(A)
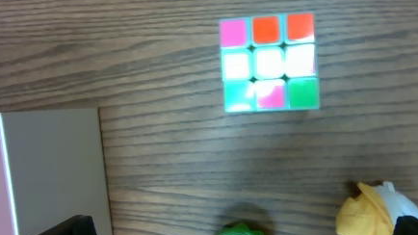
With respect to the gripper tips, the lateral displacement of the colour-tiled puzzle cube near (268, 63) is 0.7 inches right.
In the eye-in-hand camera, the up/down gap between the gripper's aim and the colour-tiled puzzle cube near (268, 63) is 1.0 inches up.
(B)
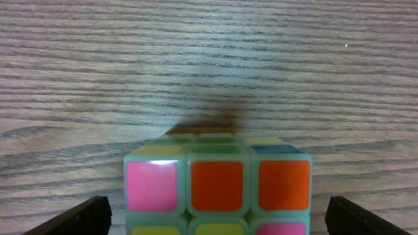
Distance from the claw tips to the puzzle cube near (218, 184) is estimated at 1.4 inches.
